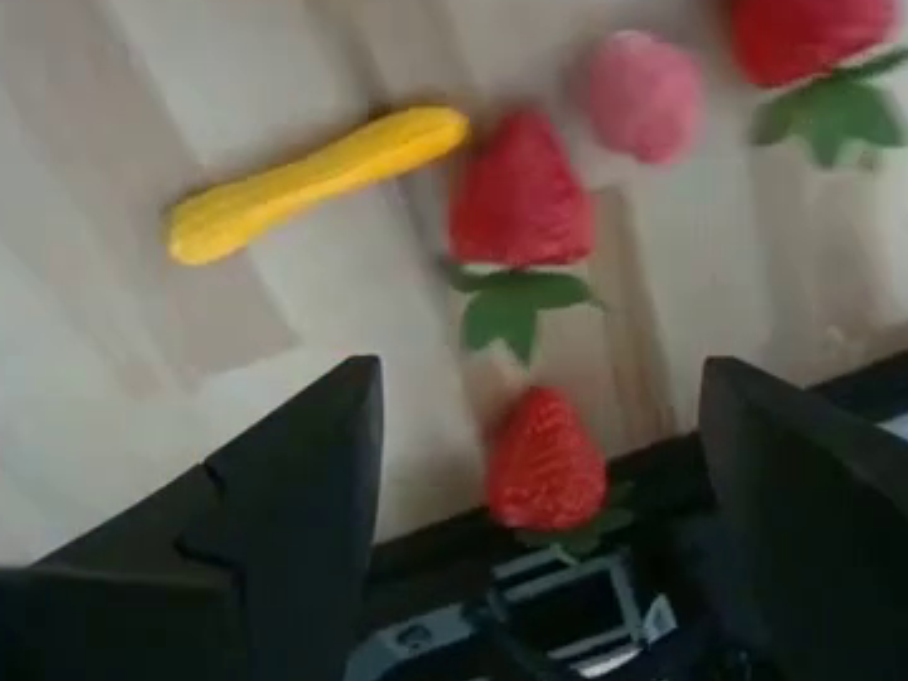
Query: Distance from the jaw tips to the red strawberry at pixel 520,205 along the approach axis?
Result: 6.5 cm
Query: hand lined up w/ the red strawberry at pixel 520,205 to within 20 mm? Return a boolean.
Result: true
